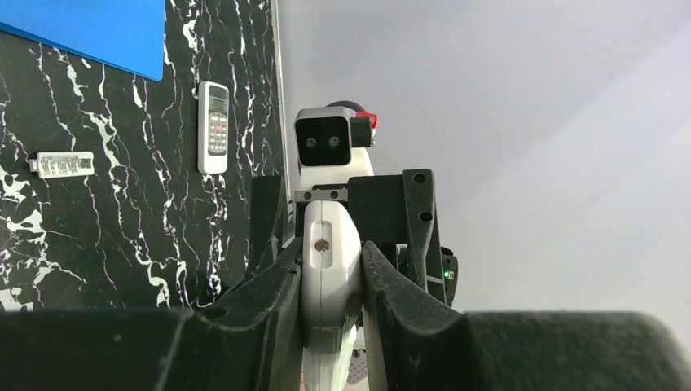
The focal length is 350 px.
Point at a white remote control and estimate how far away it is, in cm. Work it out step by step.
Pixel: (214, 99)
Edge pixels: (213, 82), (213, 173)
Size in the image = 173 - 82 = 91 px
Actual size ≈ 13.4 cm
Depth = focal length · actual size / size in the image = 350 · 13.4 / 91 = 51.5 cm
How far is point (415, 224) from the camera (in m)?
0.214
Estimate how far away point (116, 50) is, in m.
0.374
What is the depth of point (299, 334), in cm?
11.1
